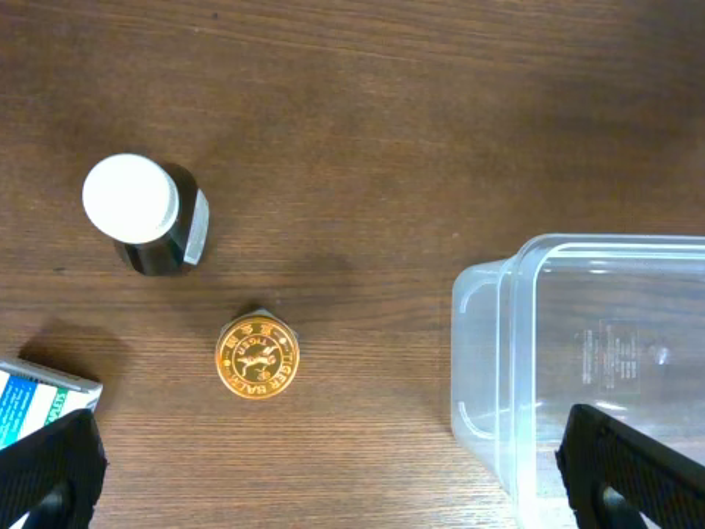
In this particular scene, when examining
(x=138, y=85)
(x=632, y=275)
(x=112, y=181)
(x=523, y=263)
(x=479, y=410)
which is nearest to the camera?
(x=112, y=181)

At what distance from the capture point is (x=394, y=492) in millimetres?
288

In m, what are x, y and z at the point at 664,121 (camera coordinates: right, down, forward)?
(0.218, -0.100, 0.338)

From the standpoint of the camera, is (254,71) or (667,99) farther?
(667,99)

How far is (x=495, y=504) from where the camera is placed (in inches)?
11.81

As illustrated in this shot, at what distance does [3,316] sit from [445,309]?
0.252m

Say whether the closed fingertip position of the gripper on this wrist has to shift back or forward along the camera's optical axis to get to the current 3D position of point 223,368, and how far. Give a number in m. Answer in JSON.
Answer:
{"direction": "forward", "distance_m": 0.127}

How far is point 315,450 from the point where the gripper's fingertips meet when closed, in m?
0.200

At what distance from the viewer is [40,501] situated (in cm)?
7.4

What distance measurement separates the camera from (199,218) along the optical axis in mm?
224

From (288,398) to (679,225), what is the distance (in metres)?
0.291

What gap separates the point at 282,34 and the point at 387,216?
0.128m

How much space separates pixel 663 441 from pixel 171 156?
1.201 ft

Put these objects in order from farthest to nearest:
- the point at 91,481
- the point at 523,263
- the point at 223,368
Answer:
the point at 223,368 → the point at 523,263 → the point at 91,481

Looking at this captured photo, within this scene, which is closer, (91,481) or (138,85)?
(91,481)

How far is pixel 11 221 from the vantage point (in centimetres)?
25.4

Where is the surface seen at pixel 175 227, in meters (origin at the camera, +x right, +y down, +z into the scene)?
(-0.068, -0.014, 0.179)

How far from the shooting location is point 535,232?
31.4cm

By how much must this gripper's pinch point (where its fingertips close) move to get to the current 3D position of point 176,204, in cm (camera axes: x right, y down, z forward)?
(-6.0, -5.6, 7.8)

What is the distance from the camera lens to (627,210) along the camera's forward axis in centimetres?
32.9

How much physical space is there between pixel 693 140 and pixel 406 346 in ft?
0.833

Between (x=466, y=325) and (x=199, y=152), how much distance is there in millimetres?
193

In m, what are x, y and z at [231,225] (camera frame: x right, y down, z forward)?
(-0.071, -0.023, 0.277)

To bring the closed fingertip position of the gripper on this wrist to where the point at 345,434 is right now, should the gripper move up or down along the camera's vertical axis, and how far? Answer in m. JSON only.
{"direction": "down", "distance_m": 0.067}

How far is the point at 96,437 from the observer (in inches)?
3.67

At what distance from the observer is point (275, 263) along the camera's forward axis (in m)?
0.281

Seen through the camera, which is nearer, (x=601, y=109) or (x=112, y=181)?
(x=112, y=181)
